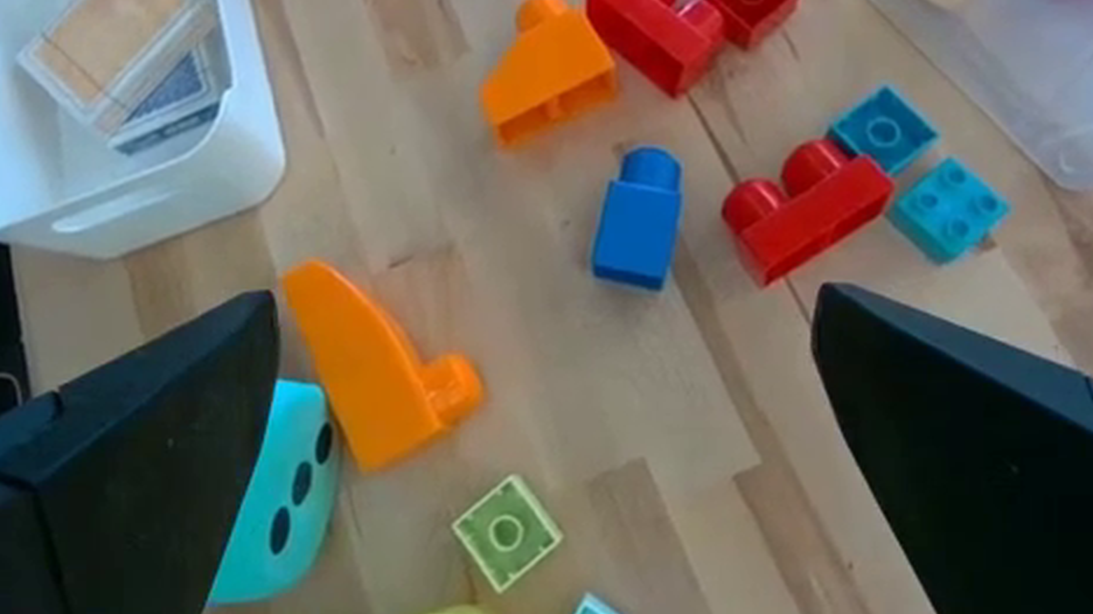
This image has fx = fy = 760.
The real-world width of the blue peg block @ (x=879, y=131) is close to 3 centimeters.
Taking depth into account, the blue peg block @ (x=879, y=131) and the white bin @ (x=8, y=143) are 42 centimeters apart.
